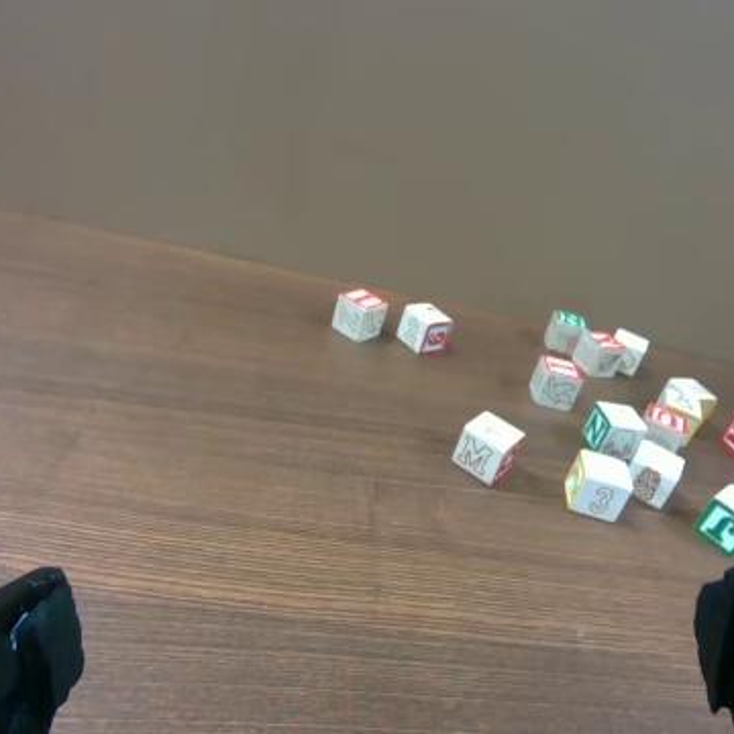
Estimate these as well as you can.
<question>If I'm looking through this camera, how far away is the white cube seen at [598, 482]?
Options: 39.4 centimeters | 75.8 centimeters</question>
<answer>39.4 centimeters</answer>
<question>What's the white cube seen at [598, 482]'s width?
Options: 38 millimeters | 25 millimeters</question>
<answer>38 millimeters</answer>
